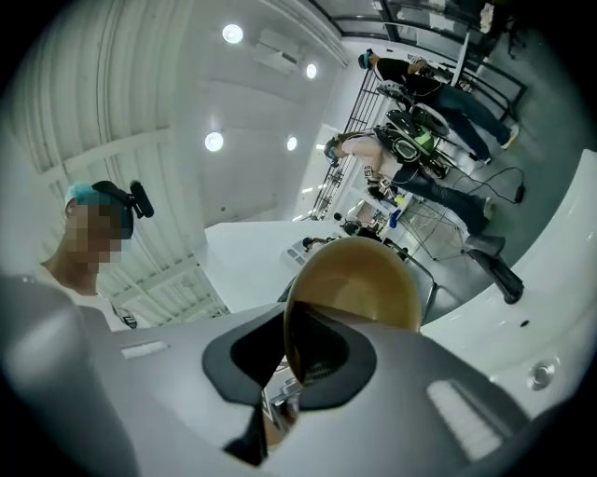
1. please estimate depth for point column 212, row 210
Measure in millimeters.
5129
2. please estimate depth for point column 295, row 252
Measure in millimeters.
3195
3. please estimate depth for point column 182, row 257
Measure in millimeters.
1990
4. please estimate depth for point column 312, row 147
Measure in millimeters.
6277
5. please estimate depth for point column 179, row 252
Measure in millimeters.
1905
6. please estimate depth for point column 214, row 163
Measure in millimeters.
4079
